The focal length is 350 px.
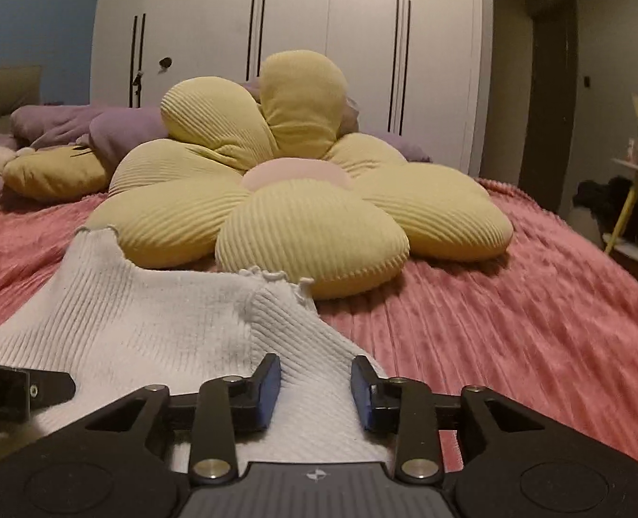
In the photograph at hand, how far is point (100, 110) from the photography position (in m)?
0.81

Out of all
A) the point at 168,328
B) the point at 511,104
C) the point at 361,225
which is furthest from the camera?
the point at 511,104

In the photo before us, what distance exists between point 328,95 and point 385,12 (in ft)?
5.08

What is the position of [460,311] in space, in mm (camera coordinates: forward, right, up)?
(230, 99, -36)

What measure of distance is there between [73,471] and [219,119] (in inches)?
19.50

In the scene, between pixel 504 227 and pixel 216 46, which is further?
pixel 216 46

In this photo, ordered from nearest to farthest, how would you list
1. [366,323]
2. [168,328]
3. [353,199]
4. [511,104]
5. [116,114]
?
1. [168,328]
2. [366,323]
3. [353,199]
4. [116,114]
5. [511,104]

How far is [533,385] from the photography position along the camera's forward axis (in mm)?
159

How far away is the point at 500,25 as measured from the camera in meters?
2.65

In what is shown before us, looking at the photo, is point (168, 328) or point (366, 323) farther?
point (366, 323)

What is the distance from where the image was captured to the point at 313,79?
19.50 inches

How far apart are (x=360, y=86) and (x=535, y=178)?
2.20 meters

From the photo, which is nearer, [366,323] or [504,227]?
[366,323]

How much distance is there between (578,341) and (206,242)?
0.30 m

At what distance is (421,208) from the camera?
12.06 inches

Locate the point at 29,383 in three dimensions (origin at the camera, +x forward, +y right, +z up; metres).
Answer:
(0.102, -0.121, -0.049)

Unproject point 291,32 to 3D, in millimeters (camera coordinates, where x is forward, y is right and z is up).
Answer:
(1653, -149, 1258)

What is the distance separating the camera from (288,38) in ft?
5.48

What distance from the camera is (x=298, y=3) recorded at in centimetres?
158.0

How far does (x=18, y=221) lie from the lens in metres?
0.44

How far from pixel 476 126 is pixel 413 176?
1642mm

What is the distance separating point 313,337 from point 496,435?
9.2 centimetres

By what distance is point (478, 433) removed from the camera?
6.6 centimetres
